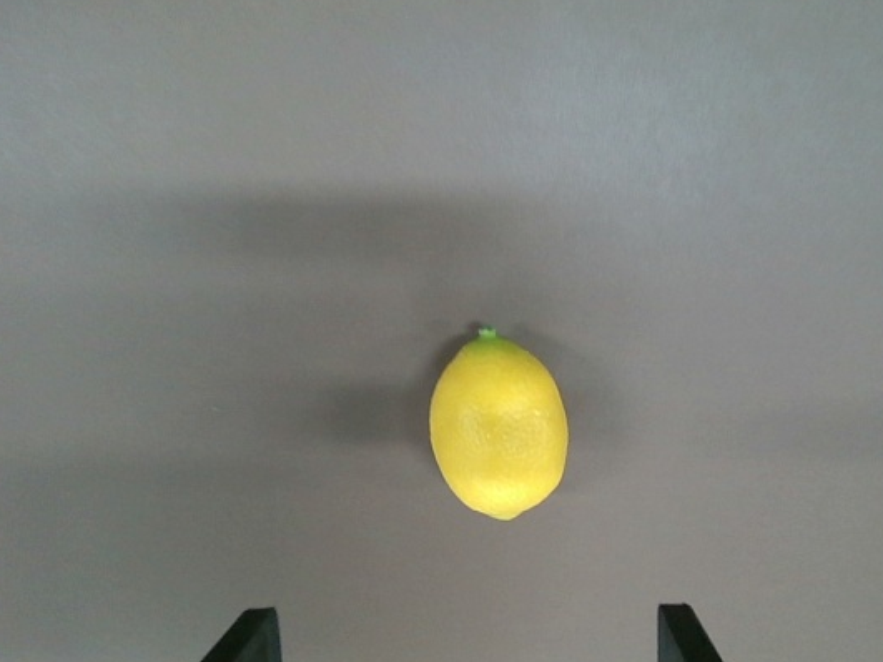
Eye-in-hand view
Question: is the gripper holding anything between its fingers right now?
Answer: No, the gripper isn't holding anything.

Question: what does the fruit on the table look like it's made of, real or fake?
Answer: It looks like shiny plastic, so probably a fake fruit.

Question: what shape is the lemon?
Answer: oval, slightly pointed at the bottom

Question: Sideways distance, fingertips to the lemon at pixel (x=499, y=426)?
Answer: 0.6 centimeters to the right

Question: tcp to the lemon at pixel (x=499, y=426) along the approach axis, how far
Answer: Approx. 11.8 centimeters

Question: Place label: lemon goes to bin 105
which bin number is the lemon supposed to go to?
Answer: The lemon goes to bin 105.

